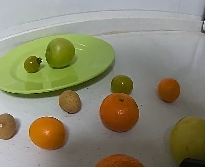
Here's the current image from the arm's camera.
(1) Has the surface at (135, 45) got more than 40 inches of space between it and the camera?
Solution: no
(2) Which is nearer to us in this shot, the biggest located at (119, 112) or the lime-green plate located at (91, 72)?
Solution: the biggest
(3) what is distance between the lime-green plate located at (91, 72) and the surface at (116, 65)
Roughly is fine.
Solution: 3 inches
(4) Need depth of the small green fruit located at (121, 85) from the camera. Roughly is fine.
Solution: 9 inches
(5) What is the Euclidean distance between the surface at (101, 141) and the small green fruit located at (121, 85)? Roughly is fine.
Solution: 3 inches
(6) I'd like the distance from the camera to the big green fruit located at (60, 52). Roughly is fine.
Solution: 11 inches
